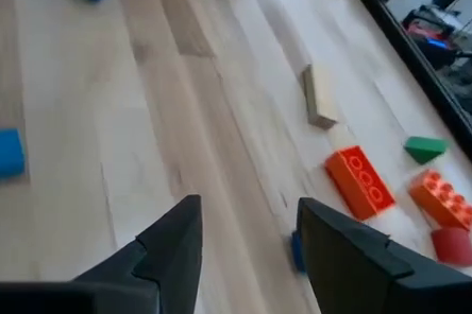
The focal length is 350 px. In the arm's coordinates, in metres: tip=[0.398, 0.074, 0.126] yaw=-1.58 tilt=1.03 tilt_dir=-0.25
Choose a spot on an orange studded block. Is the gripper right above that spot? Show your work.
Orange studded block: at (361, 188)
Spot straight below the gripper: (158, 298)
Gap right in the image ≈ 0.161 m
Gap up in the image ≈ 0.098 m
Image right, in the arm's axes = (cos(yaw), sin(yaw)) = (cos(-1.58), sin(-1.58)) = (-0.009, -1.000)
Image up, in the arm's axes = (-sin(yaw), cos(yaw)) = (1.000, -0.009)
Move = gap right × image right + gap up × image up = 0.161 × (-0.009, -1.000) + 0.098 × (1.000, -0.009) = (0.097, -0.162) m
New position = tip + move = (0.398, 0.074) + (0.097, -0.162) = (0.495, -0.088) m
Length of the move = √(0.097² + (-0.162)²) = 0.189 m
Lined up (within 0.02 m)? 0.189 ≥ 0.02, so no
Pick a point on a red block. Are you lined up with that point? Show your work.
Red block: at (452, 241)
Spot straight below the gripper: (158, 298)
Gap right in the image ≈ 0.268 m
Gap up in the image ≈ 0.070 m
Image right, in the arm's axes = (cos(yaw), sin(yaw)) = (cos(-1.58), sin(-1.58)) = (-0.009, -1.000)
Image up, in the arm's axes = (-sin(yaw), cos(yaw)) = (1.000, -0.009)
Move = gap right × image right + gap up × image up = 0.268 × (-0.009, -1.000) + 0.070 × (1.000, -0.009) = (0.068, -0.269) m
New position = tip + move = (0.398, 0.074) + (0.068, -0.269) = (0.466, -0.195) m
Length of the move = √(0.068² + (-0.269)²) = 0.277 m
Lined up (within 0.02 m)? 0.277 ≥ 0.02, so no
